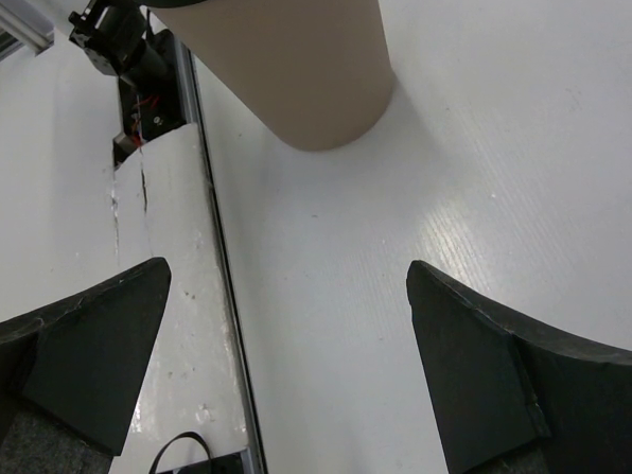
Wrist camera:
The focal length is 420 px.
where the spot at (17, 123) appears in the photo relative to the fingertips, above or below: above
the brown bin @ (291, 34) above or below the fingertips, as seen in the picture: above
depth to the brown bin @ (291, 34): 304 millimetres
